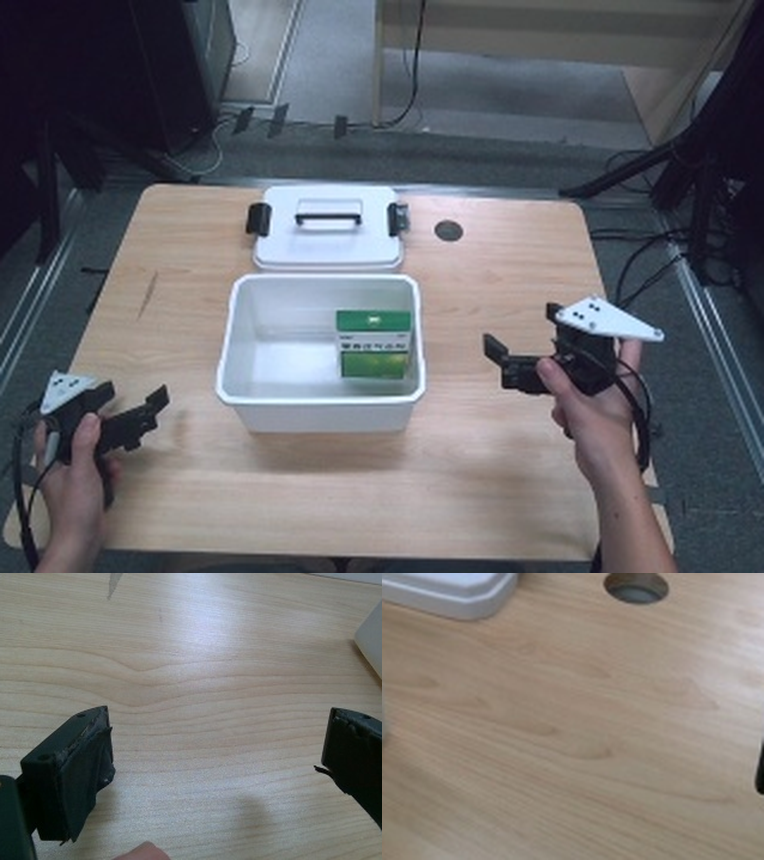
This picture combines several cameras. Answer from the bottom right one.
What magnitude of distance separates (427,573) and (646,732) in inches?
7.48

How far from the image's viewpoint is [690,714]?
0.325 metres

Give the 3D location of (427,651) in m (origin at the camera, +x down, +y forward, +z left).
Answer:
(-0.045, 0.339, 0.101)

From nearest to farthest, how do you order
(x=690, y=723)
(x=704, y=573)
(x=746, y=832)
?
(x=746, y=832), (x=690, y=723), (x=704, y=573)

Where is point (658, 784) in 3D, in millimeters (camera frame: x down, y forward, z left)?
(35, 290, -43)

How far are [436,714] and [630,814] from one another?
125 millimetres

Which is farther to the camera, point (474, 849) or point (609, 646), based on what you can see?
point (609, 646)

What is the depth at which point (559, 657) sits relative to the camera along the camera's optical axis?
34.6cm

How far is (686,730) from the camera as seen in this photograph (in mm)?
317

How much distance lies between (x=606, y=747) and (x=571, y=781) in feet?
0.104

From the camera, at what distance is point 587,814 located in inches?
10.75

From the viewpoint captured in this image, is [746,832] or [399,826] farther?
[746,832]

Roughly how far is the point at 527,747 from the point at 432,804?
0.064 metres

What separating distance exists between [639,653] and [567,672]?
5.3cm

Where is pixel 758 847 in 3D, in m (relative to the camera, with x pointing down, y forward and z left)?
(0.061, 0.273, -0.086)

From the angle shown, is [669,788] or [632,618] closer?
[669,788]

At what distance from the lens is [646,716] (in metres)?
0.321

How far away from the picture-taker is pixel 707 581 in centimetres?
41.8

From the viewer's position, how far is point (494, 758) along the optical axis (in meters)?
0.289

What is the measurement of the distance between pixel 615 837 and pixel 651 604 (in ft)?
0.647

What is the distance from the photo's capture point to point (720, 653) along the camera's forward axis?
363 mm

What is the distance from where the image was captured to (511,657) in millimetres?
342

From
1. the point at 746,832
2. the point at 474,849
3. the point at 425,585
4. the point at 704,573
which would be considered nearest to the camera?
the point at 474,849
